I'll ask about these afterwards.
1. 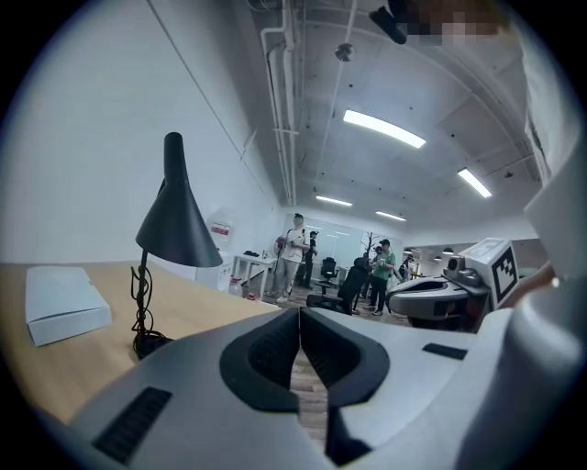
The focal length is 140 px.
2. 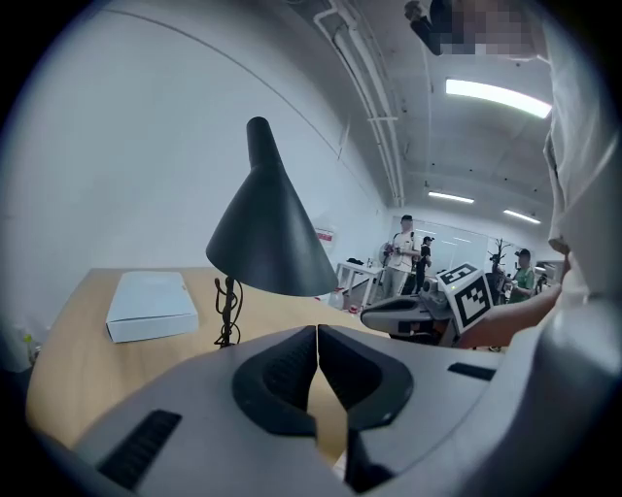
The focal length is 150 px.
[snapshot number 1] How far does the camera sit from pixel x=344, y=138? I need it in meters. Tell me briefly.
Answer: Pixel x=344, y=138 lies at roughly 2.77 m from the camera.
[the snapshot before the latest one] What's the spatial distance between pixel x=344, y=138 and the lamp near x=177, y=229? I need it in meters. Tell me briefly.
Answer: The Euclidean distance from pixel x=344, y=138 to the lamp near x=177, y=229 measures 3.74 m.
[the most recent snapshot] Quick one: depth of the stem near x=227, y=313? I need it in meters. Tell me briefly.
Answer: The range from the camera to the stem near x=227, y=313 is 0.24 m.
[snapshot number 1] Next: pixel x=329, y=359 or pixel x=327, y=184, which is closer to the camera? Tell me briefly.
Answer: Weighing pixel x=329, y=359 against pixel x=327, y=184 for camera distance, the nearer is pixel x=329, y=359.
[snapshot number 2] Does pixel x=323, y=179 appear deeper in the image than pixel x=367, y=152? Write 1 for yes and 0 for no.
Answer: 0
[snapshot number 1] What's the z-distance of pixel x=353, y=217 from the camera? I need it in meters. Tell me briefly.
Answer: The camera is separated from pixel x=353, y=217 by 4.49 m.
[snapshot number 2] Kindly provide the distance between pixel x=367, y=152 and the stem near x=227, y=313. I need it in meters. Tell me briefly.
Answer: Measured in 3D, the distance from pixel x=367, y=152 to the stem near x=227, y=313 is 3.24 m.
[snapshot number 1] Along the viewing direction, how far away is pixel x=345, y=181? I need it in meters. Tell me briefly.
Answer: Pixel x=345, y=181 sits 4.54 m from the camera.
